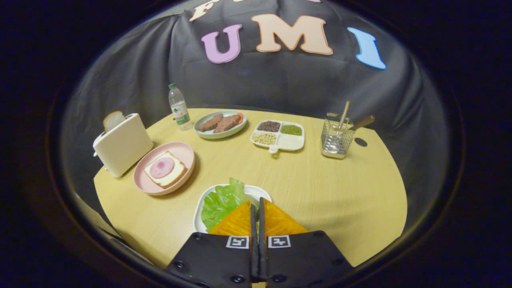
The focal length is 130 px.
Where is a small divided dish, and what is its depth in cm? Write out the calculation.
Pixel: (289, 142)
Opposite edges: (250, 136), (304, 136)
Size in the image = 304 - 250 = 54 px
True size ~ 16.5 cm
Distance = focal length * true size / size in the image = 130 * 16.5 / 54 = 39.7 cm
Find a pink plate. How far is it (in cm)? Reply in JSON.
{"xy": [180, 149], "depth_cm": 36.5}
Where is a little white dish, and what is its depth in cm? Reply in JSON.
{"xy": [253, 191], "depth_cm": 25.2}
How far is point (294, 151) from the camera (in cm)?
35.4
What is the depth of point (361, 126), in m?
0.219
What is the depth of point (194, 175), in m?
0.304
